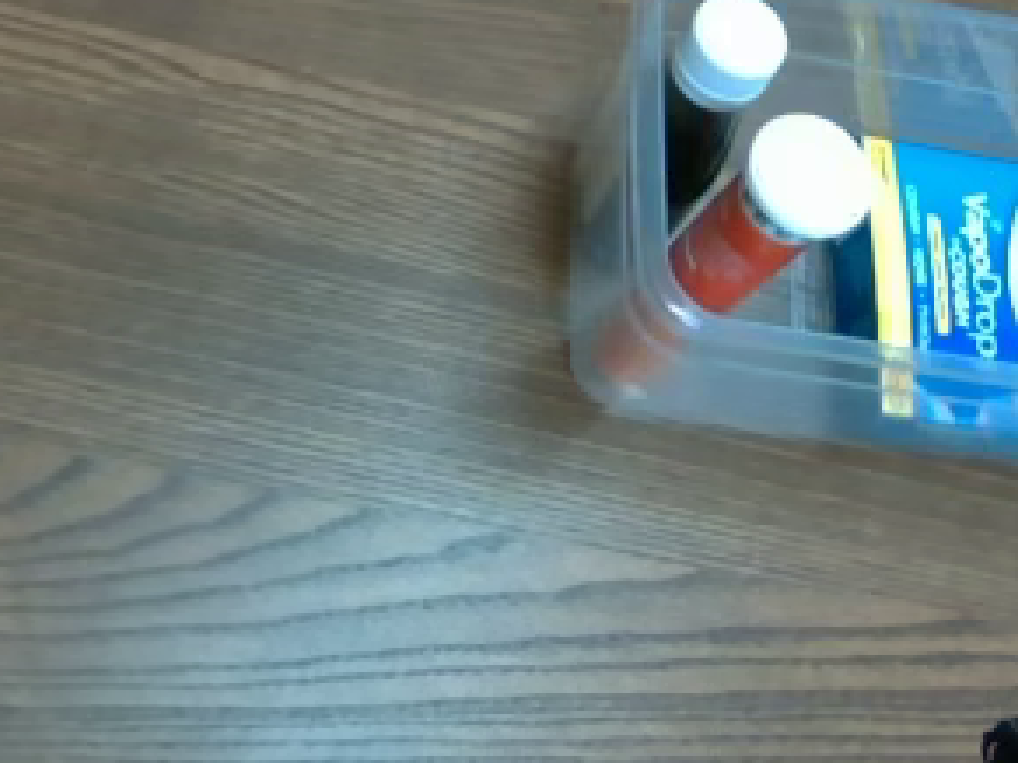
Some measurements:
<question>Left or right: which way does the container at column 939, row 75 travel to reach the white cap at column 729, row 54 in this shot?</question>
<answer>Left</answer>
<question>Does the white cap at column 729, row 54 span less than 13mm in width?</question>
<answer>Nope</answer>
